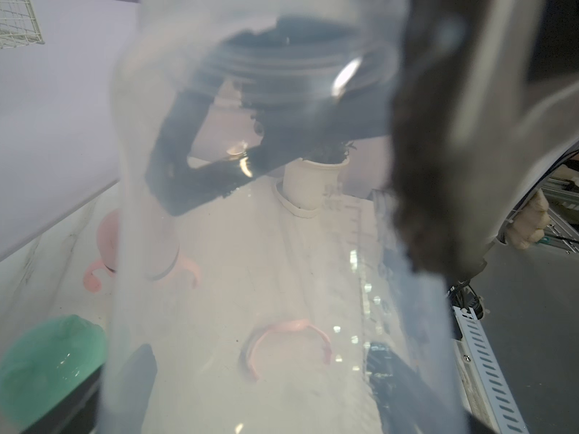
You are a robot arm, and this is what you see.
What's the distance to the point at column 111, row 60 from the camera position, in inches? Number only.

20.3

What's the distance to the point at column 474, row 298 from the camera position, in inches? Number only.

21.6

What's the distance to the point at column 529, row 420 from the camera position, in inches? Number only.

15.5

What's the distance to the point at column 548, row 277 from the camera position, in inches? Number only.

25.8

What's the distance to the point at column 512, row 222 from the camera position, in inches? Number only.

29.3

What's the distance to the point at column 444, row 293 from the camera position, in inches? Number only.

19.9

